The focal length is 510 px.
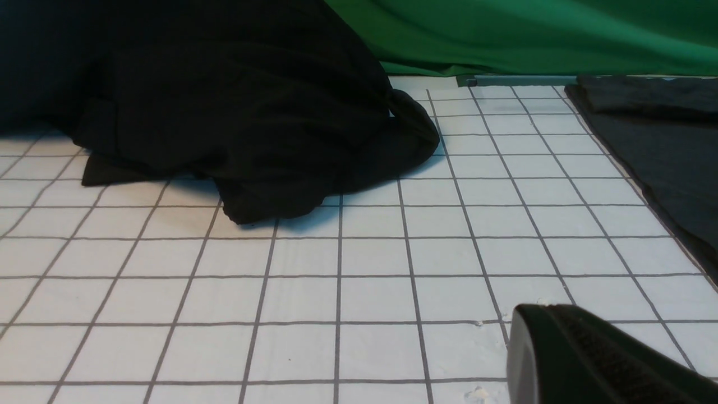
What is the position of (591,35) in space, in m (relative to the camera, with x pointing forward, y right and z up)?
(0.580, 0.262, 0.197)

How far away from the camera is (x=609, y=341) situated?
0.085m

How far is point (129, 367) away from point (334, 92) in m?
0.249

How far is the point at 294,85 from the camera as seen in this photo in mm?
371

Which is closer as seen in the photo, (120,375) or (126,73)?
(120,375)

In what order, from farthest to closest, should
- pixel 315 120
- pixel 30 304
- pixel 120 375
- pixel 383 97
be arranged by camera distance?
pixel 383 97 → pixel 315 120 → pixel 30 304 → pixel 120 375

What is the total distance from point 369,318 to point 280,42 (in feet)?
0.742

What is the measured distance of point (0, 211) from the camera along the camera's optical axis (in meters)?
0.383

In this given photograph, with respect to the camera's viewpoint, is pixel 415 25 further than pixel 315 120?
Yes

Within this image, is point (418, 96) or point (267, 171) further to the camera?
point (418, 96)

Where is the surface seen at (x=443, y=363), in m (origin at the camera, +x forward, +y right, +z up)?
(0.272, 0.044, -0.083)

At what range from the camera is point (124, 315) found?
0.978 ft

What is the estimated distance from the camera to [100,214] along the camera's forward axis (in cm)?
38.1

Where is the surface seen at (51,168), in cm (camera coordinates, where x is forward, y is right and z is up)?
(43.5, -26.5, 3.4)

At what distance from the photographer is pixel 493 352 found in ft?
0.916

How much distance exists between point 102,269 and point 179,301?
0.212 feet

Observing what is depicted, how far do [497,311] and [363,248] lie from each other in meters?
0.099

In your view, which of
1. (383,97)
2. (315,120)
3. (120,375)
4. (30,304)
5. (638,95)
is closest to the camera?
(120,375)

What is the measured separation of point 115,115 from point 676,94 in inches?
21.91

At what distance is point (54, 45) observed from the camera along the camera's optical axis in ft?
1.295

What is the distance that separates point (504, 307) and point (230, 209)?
197 mm

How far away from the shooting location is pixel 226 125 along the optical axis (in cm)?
35.1

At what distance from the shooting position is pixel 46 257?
1.119ft
